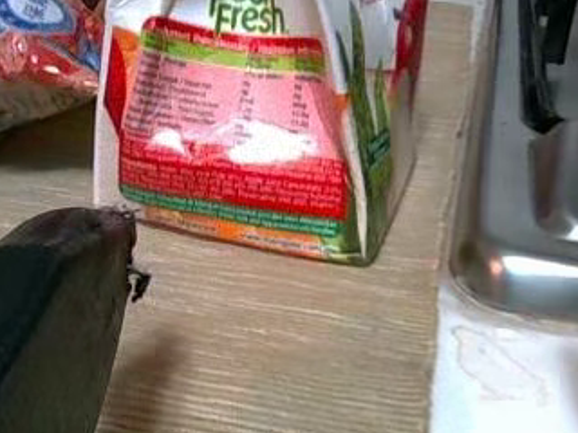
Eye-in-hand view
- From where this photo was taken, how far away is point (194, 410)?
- 0.123 metres.
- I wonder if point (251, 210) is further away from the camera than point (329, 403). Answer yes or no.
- Yes.
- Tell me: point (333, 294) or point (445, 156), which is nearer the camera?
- Point (333, 294).
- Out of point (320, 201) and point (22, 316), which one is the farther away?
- Point (320, 201).
